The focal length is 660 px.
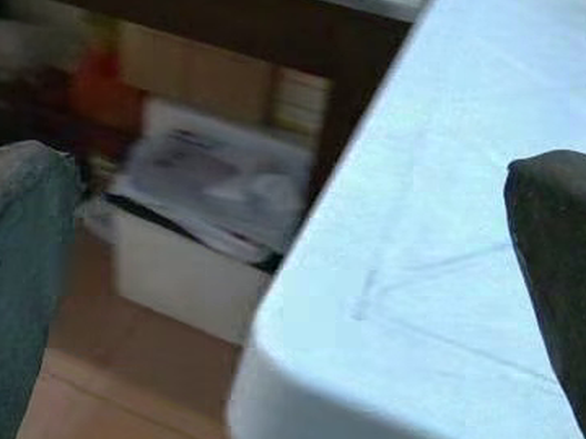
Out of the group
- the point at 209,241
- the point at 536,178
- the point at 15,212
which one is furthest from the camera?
the point at 209,241

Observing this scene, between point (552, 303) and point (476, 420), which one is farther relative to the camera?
point (476, 420)

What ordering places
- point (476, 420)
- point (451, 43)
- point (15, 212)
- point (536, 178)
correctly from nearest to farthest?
point (15, 212)
point (536, 178)
point (476, 420)
point (451, 43)

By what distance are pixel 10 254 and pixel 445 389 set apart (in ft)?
0.449

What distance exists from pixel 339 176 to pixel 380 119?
66mm

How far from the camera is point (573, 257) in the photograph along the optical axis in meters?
0.087

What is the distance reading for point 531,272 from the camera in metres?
0.100

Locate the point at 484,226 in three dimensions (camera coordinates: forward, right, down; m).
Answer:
(0.257, 0.072, 0.002)

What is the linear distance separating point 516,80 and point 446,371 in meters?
0.272

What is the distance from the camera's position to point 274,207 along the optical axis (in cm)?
103.3

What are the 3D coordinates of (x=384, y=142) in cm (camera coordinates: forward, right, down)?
(30.1, 4.1, -3.5)

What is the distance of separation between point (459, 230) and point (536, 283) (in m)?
0.156

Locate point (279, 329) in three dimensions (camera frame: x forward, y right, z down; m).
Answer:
(0.194, -0.004, 0.031)

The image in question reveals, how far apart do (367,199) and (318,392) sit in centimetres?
9.4

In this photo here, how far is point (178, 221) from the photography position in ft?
3.305

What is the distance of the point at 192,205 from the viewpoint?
3.324 feet

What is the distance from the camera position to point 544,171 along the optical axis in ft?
0.315

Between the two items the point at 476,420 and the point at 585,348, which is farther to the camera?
the point at 476,420

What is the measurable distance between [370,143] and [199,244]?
0.749m

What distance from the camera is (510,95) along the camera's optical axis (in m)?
0.384

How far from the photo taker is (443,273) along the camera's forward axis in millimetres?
227

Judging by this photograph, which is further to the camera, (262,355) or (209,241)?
(209,241)

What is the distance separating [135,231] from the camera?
1066 millimetres
